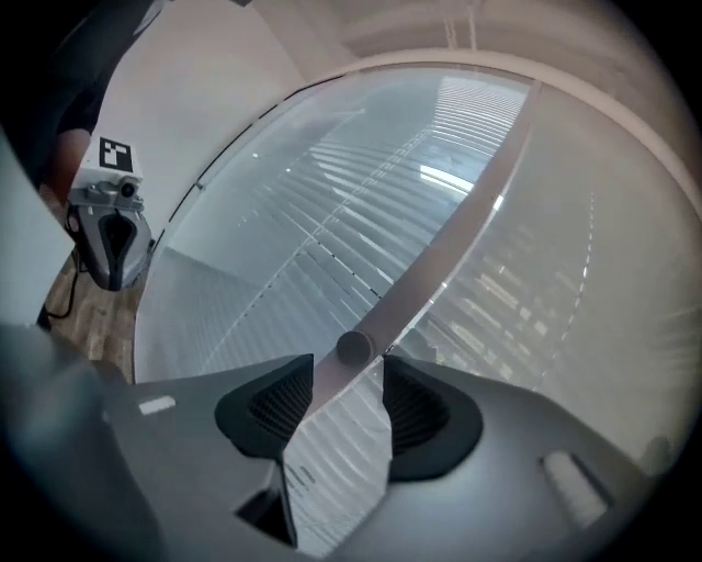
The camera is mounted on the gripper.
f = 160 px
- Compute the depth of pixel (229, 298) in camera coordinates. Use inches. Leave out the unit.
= 10.6
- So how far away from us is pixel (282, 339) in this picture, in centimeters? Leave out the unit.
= 19.5
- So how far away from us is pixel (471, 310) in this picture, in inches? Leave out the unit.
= 5.0
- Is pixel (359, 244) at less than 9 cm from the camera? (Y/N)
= N
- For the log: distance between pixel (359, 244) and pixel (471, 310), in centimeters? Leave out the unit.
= 14.0
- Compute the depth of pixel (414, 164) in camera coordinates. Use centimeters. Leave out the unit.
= 21.7
